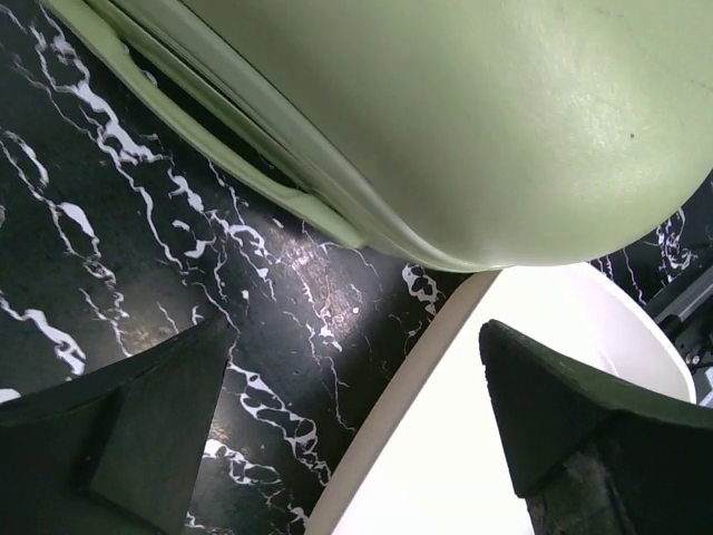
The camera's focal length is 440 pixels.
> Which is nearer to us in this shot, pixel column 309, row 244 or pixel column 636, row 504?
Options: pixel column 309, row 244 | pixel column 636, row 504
pixel column 636, row 504
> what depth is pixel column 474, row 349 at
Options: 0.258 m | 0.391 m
0.391 m
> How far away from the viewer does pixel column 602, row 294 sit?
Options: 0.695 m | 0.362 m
0.362 m
